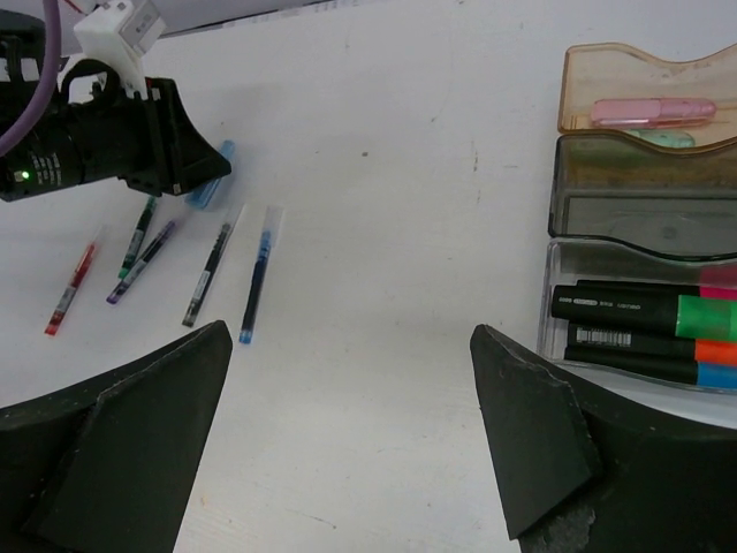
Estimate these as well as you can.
* **sideways offset of the amber tray at pixel (576, 86) from fingertips (inches):** 6.7 to the right
* **dark smoky tray (x, y):** (645, 213)
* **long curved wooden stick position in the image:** Not found.
